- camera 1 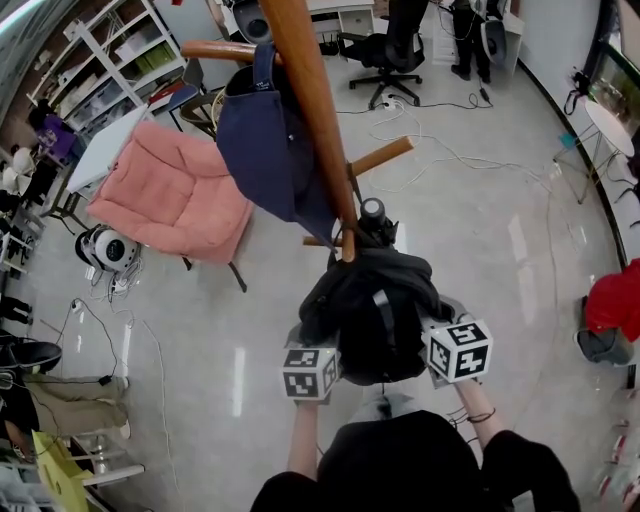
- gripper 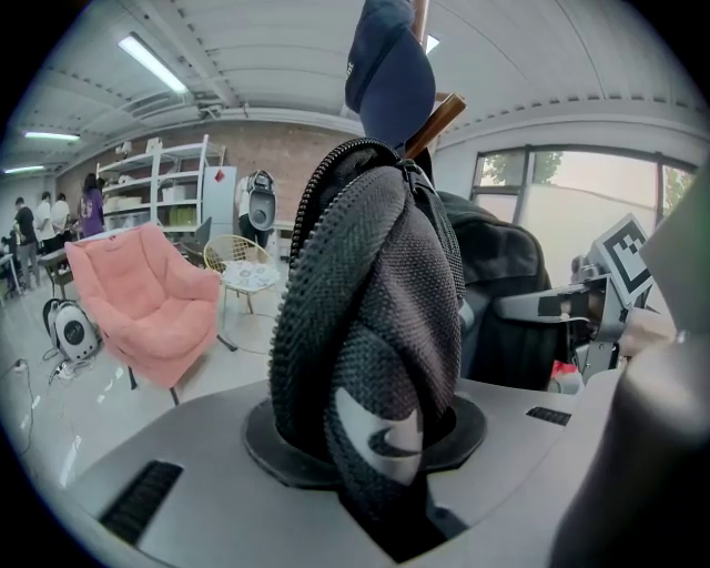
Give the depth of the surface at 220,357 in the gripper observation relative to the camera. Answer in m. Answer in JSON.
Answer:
{"answer_m": 0.91}
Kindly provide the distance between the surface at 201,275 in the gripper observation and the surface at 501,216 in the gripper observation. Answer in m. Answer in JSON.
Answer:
{"answer_m": 3.43}
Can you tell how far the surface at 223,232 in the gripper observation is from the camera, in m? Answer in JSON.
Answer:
{"answer_m": 2.04}
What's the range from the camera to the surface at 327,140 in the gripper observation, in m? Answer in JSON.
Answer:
{"answer_m": 2.38}
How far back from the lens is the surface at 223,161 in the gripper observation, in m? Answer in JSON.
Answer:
{"answer_m": 2.01}
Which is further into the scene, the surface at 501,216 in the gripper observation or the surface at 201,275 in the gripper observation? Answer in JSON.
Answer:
{"answer": "surface at 501,216 in the gripper observation"}
